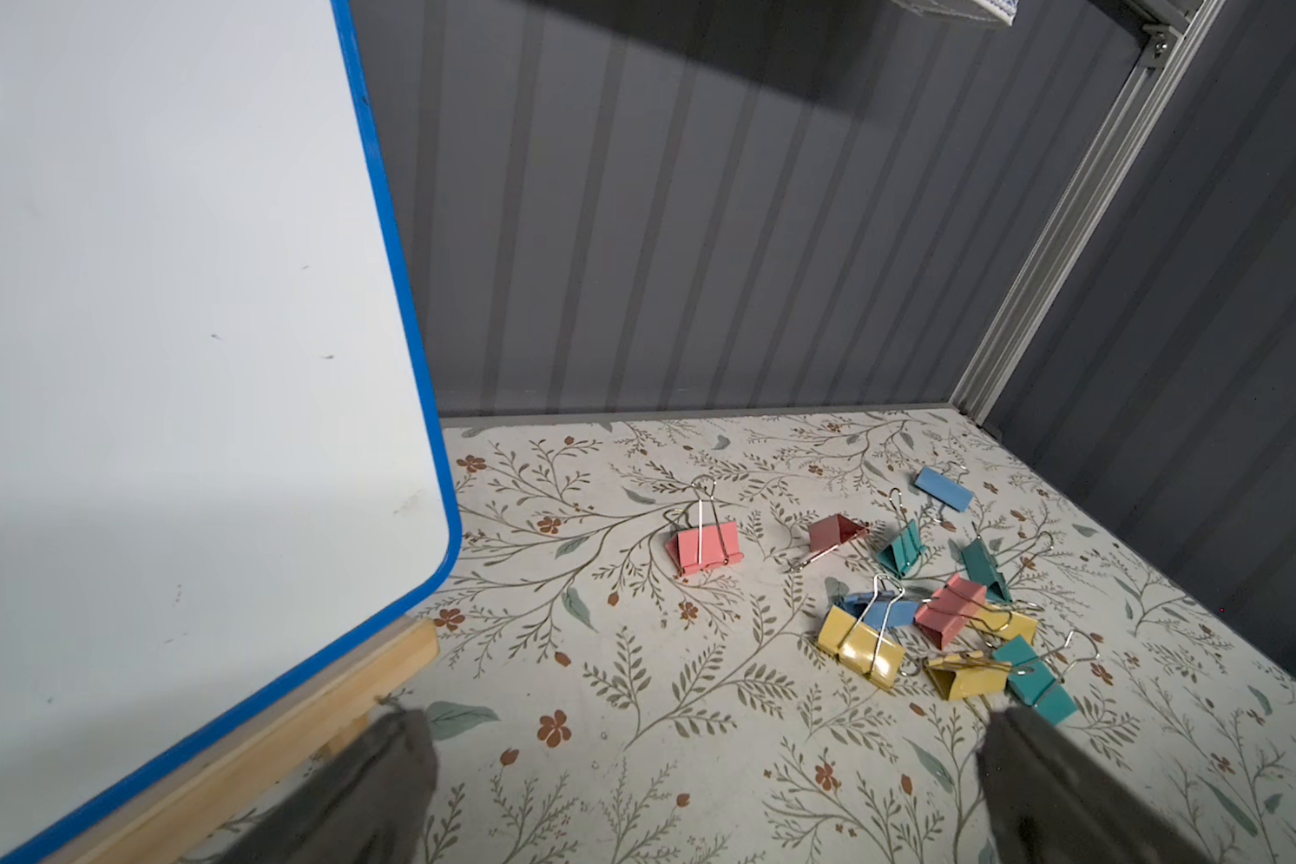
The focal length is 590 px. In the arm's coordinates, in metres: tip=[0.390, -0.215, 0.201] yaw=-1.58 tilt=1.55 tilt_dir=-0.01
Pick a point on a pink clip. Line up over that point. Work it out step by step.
Pink clip: pixel (951, 609)
Spot straight below the gripper: below the picture
Offset right in the picture ~ 0.221 m
Offset up in the picture ~ 0.237 m
Picture right, in the arm's axes = (cos(yaw), sin(yaw)) = (cos(-1.58), sin(-1.58)) = (-0.009, -1.000)
Picture up, in the arm's axes = (-sin(yaw), cos(yaw)) = (1.000, -0.009)
Move = offset right * picture right + offset up * picture up = 0.221 * (-0.009, -1.000) + 0.237 * (1.000, -0.009) = (0.235, -0.223) m
Target = tip + move = (0.390, -0.215) + (0.235, -0.223) = (0.625, -0.438) m
Distance to move = sqrt(0.235**2 + (-0.223)**2) = 0.324 m
Lined up before moving (within 0.02 m)? 0.324 >= 0.02, so no
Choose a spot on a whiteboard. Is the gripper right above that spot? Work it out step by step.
Whiteboard: pixel (164, 504)
Spot straight below the gripper: below the picture
Offset right in the picture ~ -0.137 m
Offset up in the picture ~ 0.065 m
Picture right, in the arm's axes = (cos(yaw), sin(yaw)) = (cos(-1.58), sin(-1.58)) = (-0.009, -1.000)
Picture up, in the arm's axes = (-sin(yaw), cos(yaw)) = (1.000, -0.009)
Move = offset right * picture right + offset up * picture up = -0.137 * (-0.009, -1.000) + 0.065 * (1.000, -0.009) = (0.066, 0.136) m
Target = tip + move = (0.390, -0.215) + (0.066, 0.136) = (0.456, -0.079) m
Distance to move = sqrt(0.066**2 + 0.136**2) = 0.151 m
Lined up (within 0.02 m)? 0.151 >= 0.02, so no
